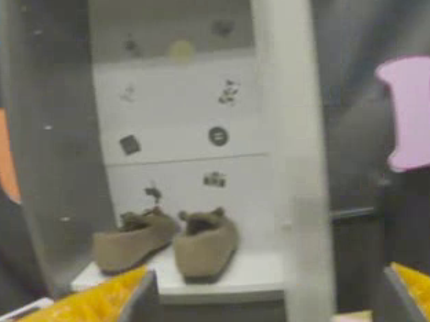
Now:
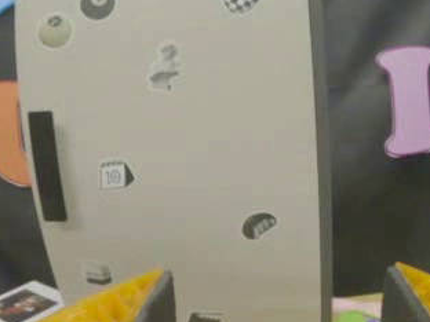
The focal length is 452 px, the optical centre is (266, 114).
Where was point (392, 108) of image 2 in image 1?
[394, 121]
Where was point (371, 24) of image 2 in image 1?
[371, 35]
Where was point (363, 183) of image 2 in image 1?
[369, 198]
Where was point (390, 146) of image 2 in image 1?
[394, 160]
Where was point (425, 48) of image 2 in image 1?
[427, 58]
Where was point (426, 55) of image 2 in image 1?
[429, 65]
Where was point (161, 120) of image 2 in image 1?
moved
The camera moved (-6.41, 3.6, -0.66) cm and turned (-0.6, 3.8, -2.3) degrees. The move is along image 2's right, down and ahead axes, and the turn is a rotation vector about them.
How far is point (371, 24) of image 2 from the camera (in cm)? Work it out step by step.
In image 1: (371, 35)
Lens distortion: too large to triangulate
Depth by eye: about 105.3 cm
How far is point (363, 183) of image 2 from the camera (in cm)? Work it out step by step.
In image 1: (369, 198)
Lens distortion: too large to triangulate
Depth by eye: about 108.1 cm
